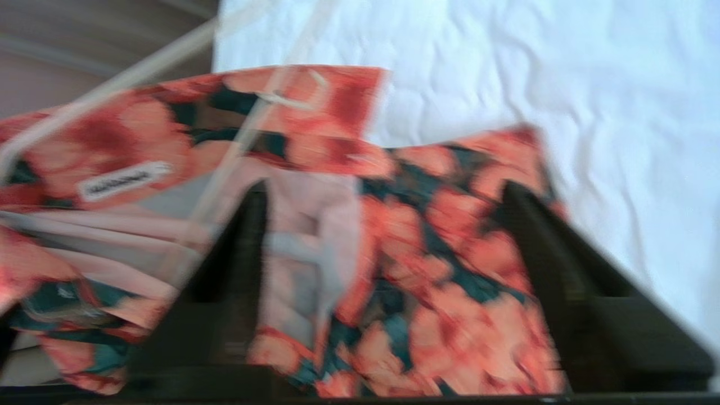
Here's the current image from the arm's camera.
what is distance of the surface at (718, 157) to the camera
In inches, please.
11.1 in
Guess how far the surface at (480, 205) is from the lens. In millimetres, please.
383 mm
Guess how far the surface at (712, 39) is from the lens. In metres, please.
0.285 m
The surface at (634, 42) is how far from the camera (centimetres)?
31.6 cm
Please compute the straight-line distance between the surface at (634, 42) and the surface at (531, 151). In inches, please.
4.9 in
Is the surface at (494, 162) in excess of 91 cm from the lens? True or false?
false
